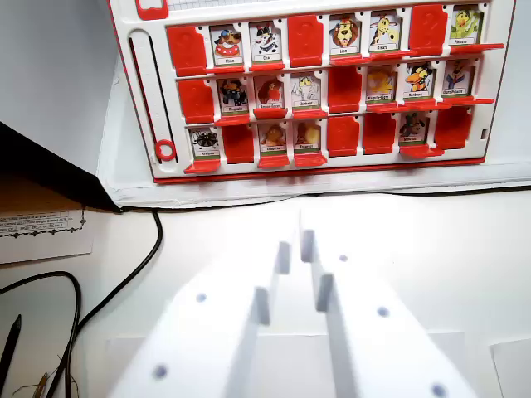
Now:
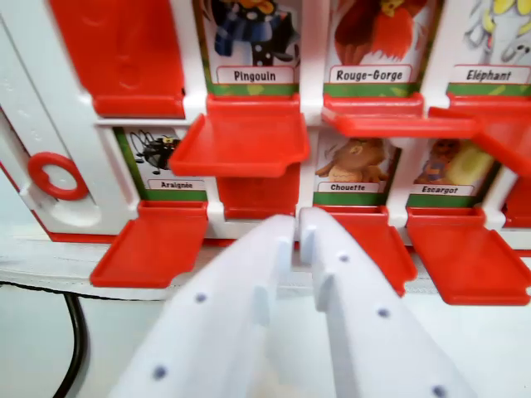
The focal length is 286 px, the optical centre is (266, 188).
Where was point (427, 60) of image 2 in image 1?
[285, 100]
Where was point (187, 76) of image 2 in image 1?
[215, 109]
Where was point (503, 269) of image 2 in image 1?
[320, 162]
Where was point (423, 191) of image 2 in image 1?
[300, 147]
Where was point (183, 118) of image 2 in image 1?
[213, 122]
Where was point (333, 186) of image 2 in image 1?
[267, 148]
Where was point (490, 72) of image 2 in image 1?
[305, 102]
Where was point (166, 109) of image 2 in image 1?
[208, 119]
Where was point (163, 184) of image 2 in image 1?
[202, 153]
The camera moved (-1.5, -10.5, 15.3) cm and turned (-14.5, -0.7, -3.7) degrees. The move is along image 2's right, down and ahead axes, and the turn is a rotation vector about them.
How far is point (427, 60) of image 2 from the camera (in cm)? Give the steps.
Same point in image 1: (285, 100)
Lens distortion: small
Corrected for the turn = (285, 100) rotated by (14.5, 0.7, 3.7) degrees = (300, 14)
Shift in x = 300 - 427 = -127 px
Pixels from centre = 300 - 266 = 34 px
Depth = (focal length * move right - pixels from centre * move ahead) / shift = (286 * (-1.5) - 34 * 15.3) / (-127) = (-429 - 520.2) / (-127) = -949.2 / (-127) = 7.5 cm
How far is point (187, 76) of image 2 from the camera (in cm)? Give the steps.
Same point in image 1: (215, 109)
Lens distortion: small
Corrected for the turn = (215, 109) rotated by (14.5, 0.7, 3.7) degrees = (221, 20)
Shift in y = 20 - 76 = -56 px
Pixels from centre = 20 - 188 = -168 px
Depth = (focal length * move down - pixels from centre * move ahead) / shift = (286 * (-10.5) - (-168) * 15.3) / (-56) = (-3003 - (-2570.4)) / (-56) = -432.6 / (-56) = 7.7 cm
